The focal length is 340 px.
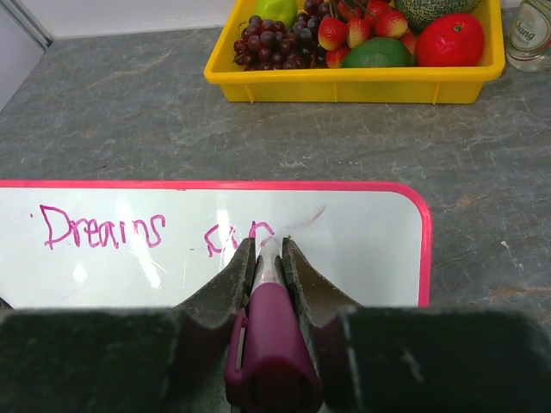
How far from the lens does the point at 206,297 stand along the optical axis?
8.6 cm

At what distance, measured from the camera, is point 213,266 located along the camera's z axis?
22.8cm

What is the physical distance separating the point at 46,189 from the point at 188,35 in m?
0.502

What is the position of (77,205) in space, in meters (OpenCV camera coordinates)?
(-0.145, -0.001, 0.248)

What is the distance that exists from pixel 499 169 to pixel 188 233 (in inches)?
13.65

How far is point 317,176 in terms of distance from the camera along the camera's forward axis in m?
0.424

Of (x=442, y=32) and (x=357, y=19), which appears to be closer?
(x=442, y=32)

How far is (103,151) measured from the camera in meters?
0.541

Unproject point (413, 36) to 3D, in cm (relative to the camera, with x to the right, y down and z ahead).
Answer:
(18.9, -23.0, 45.0)

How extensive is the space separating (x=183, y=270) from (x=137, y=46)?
0.603m

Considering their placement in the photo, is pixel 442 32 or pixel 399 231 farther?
pixel 442 32

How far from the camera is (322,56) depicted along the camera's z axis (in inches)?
19.18

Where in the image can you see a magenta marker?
(272,330)

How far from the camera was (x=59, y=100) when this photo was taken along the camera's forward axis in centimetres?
64.2

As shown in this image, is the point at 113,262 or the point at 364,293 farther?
the point at 113,262

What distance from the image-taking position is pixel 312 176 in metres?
0.426

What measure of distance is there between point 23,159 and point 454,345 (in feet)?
2.356

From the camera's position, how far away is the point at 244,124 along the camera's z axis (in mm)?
495
